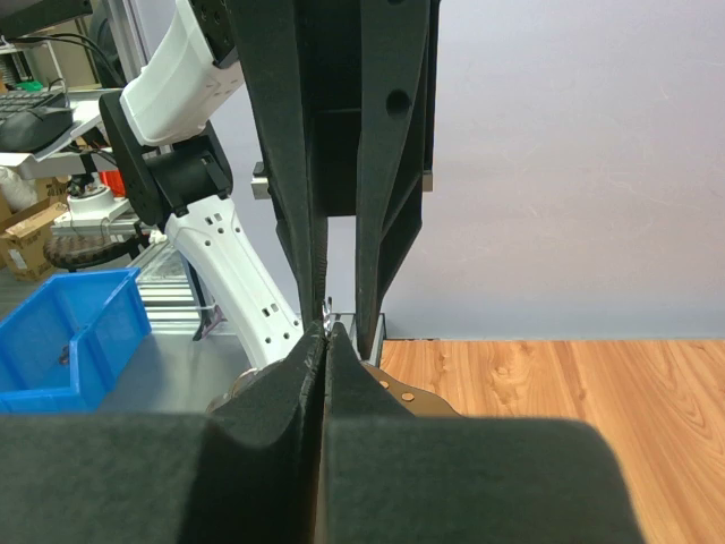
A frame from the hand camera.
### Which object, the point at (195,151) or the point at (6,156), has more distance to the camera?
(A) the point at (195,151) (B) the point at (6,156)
B

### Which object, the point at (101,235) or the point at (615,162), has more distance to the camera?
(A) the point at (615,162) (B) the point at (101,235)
B

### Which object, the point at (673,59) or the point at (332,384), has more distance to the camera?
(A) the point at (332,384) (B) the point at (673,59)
B

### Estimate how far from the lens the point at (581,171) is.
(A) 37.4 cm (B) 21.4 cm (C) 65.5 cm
C

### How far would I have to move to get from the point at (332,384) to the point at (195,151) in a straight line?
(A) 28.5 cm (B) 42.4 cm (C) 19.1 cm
B

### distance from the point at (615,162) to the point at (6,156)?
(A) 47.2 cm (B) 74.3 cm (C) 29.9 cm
B

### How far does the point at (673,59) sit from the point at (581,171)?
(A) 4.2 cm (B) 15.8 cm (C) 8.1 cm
B

